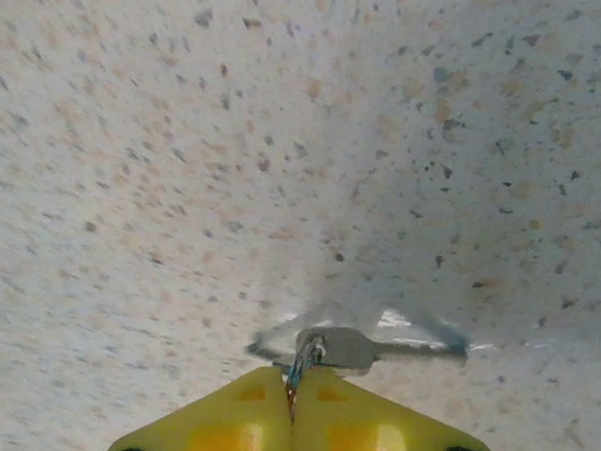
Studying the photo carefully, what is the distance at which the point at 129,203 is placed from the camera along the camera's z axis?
0.433 ft

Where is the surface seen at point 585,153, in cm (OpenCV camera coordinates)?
(5.0, -1.3, 8.6)

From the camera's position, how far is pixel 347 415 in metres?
0.073

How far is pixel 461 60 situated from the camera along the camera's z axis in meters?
0.089

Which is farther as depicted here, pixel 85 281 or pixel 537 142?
pixel 85 281

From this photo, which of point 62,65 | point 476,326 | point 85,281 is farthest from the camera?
point 85,281

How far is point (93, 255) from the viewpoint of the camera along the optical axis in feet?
0.474

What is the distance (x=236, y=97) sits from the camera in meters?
0.109

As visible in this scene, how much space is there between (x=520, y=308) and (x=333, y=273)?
40mm

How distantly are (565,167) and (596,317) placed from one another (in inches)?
1.19

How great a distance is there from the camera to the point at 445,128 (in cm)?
9.4

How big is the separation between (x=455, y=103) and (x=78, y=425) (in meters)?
0.171

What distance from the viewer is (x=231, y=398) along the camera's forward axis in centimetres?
7.9

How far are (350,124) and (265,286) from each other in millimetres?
47

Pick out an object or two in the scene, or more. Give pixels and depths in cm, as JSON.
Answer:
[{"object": "key", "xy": [323, 349], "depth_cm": 11.1}]

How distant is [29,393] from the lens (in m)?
0.185

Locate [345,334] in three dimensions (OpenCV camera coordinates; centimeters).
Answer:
(1.1, 2.6, 11.6)

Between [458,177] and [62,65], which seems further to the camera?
[62,65]
